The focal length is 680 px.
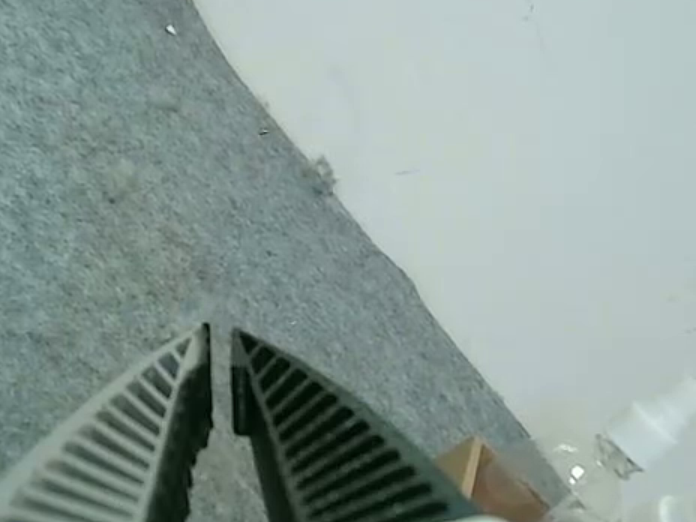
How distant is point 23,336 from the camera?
0.695ft

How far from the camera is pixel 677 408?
0.27 meters

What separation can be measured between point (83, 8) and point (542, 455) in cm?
34.2

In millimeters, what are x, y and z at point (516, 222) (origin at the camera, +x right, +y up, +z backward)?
(116, 26, -476)

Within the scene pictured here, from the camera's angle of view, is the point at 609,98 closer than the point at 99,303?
No

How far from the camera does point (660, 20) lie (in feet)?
1.35

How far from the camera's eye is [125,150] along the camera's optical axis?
0.32 metres

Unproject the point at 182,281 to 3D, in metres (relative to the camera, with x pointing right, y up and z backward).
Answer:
(-0.071, -0.009, -0.286)

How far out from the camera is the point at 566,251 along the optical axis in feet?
1.52

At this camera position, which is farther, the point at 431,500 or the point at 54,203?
the point at 54,203

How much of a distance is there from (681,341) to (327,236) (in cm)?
23.0

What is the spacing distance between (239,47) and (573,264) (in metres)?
0.31

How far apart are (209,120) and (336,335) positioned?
152 millimetres

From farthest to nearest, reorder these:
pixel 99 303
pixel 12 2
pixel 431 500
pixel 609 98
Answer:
pixel 609 98, pixel 12 2, pixel 99 303, pixel 431 500

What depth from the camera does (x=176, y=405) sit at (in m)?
0.11

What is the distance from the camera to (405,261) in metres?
0.53

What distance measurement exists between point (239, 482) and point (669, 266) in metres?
0.32

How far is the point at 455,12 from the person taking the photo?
0.47m

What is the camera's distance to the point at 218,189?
0.36m

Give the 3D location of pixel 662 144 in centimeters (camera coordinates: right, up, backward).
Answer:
(18.7, 7.0, -42.2)

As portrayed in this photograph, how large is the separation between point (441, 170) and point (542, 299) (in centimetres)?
11.4

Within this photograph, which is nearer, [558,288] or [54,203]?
[54,203]

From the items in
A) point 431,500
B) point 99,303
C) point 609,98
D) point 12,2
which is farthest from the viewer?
point 609,98
